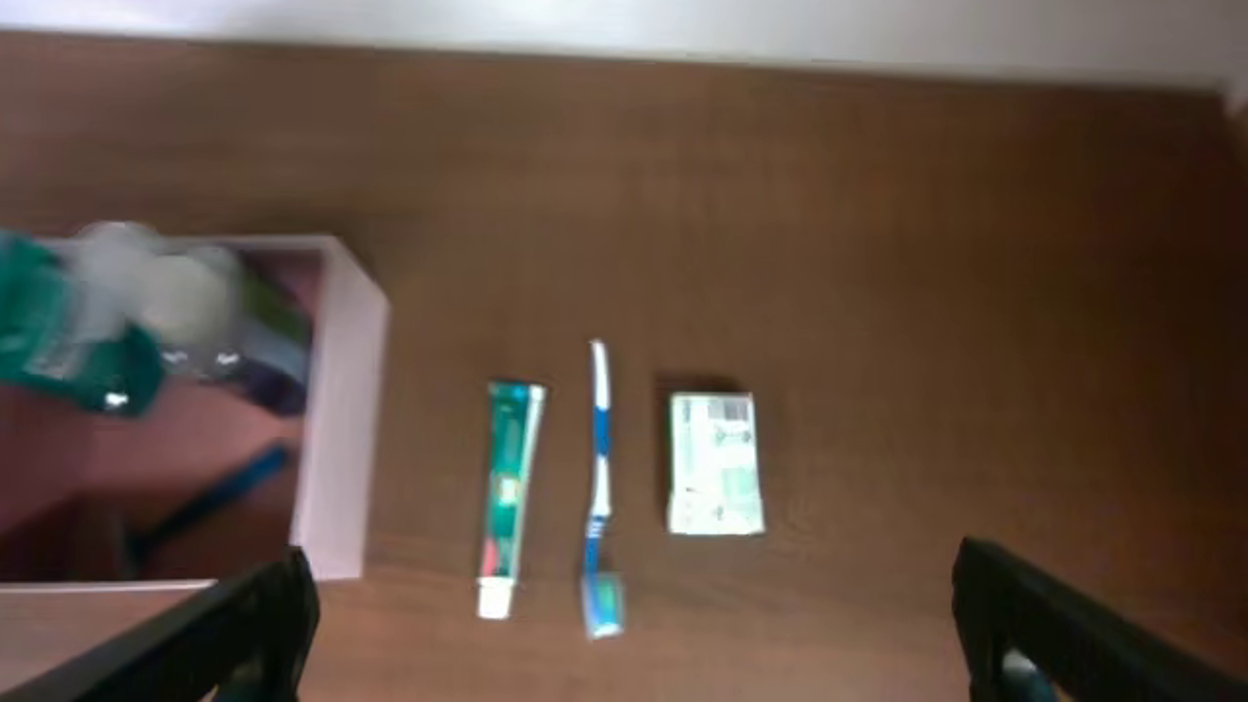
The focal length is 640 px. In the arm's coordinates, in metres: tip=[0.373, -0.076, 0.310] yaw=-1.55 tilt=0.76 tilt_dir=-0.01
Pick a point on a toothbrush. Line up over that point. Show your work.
Toothbrush: pixel (599, 584)
Where the gripper would land: (605, 569)
Error right in the picture ≈ -0.004 m
Error up in the picture ≈ -0.008 m
Picture right, in the arm's axes = (cos(yaw), sin(yaw)) = (cos(-1.55), sin(-1.55)) = (0.021, -1.000)
Picture up, in the arm's axes = (-sin(yaw), cos(yaw)) = (1.000, 0.021)
Move = error right × picture right + error up × picture up = -0.004 × (0.021, -1.000) + (-0.008) × (1.000, 0.021) = (-0.008, 0.004) m
Goal = tip + move = (0.373, -0.076) + (-0.008, 0.004) = (0.365, -0.072) m
Length of the move = √((-0.008)² + 0.004²) = 0.009 m
Lined up to begin with (within 0.02 m)? 0.009 < 0.02, so yes
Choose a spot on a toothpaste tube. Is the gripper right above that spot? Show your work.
Toothpaste tube: pixel (517, 398)
Where the gripper would land: (605, 569)
Error right in the picture ≈ -0.061 m
Error up in the picture ≈ 0.108 m
Picture right, in the arm's axes = (cos(yaw), sin(yaw)) = (cos(-1.55), sin(-1.55)) = (0.021, -1.000)
Picture up, in the arm's axes = (-sin(yaw), cos(yaw)) = (1.000, 0.021)
Move = error right × picture right + error up × picture up = -0.061 × (0.021, -1.000) + 0.108 × (1.000, 0.021) = (0.107, 0.063) m
Goal = tip + move = (0.373, -0.076) + (0.107, 0.063) = (0.480, -0.013) m
Length of the move = √(0.107² + 0.063²) = 0.124 m
Lined up (within 0.02 m)? 0.124 ≥ 0.02, so no
